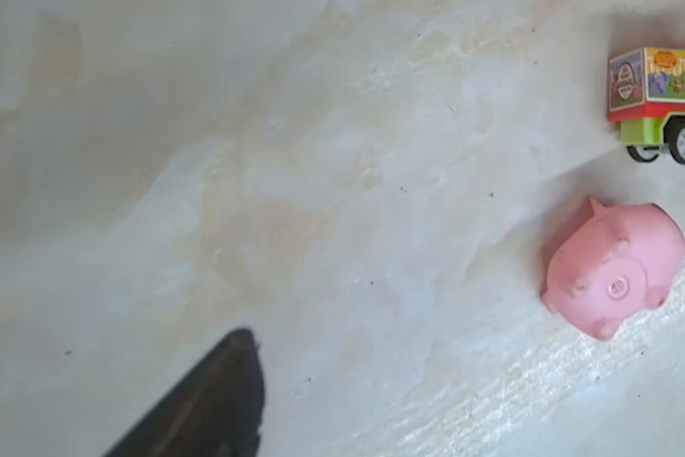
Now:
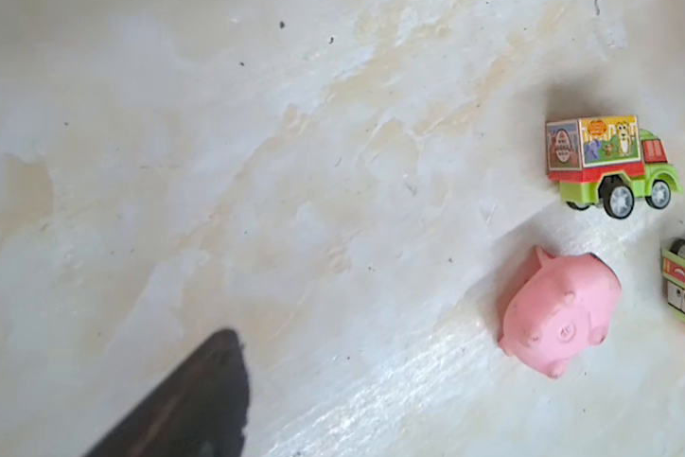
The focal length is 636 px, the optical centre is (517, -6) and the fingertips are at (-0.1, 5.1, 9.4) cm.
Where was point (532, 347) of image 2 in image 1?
[577, 298]
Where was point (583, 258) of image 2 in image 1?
[643, 208]
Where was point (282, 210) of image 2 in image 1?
[312, 110]
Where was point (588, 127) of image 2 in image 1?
[654, 57]
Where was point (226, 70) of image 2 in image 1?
out of view
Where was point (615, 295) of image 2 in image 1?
[678, 254]
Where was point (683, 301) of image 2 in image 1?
out of view
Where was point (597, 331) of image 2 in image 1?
[655, 292]
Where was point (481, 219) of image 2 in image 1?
[529, 156]
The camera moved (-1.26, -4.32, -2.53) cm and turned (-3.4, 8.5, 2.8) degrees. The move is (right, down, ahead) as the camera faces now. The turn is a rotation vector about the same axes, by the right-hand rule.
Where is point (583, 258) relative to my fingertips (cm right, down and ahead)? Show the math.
In image 1: (643, 208)
Lens distortion: small
With the camera's turn undone = (643, 208) rotated by (3.4, -8.5, -2.8) degrees = (555, 159)
Disparity in y = 159 - 258 = -99 px
Pixels from centre = 159 - (-6) = 165 px
Depth = (focal length * move down - pixels from centre * move ahead) / disparity = (636 * (-4.32) - 165 * (-2.53)) / (-99) = (-2747.52 - (-417.45)) / (-99) = -2330.07 / (-99) = 23.5 cm
Right of the camera: about 2.4 cm
Down from the camera: about 9.1 cm
Offset = (right, down, depth) - fingertips = (2.4, 9.1, 23.5) - (-0.1, 5.1, 9.4) = (2.5, 4.0, 14.1) cm
Between the fingers? no
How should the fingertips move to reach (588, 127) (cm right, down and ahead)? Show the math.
In image 1: (654, 57)
Lens distortion: small
With the camera's turn undone = (654, 57) rotated by (3.4, -8.5, -2.8) degrees = (559, 14)
Disparity in y = 14 - 127 = -113 px
Pixels from centre = 14 - (-6) = 20 px
Depth = (focal length * move down - pixels from centre * move ahead) / disparity = (636 * (-4.32) - 20 * (-2.53)) / (-113) = (-2747.52 - (-50.6)) / (-113) = -2696.92 / (-113) = 23.9 cm
Right of the camera: about 2.6 cm
Down from the camera: about 4.7 cm
Offset = (right, down, depth) - fingertips = (2.6, 4.7, 23.9) - (-0.1, 5.1, 9.4) = (2.7, -0.4, 14.5) cm
Between the fingers? no
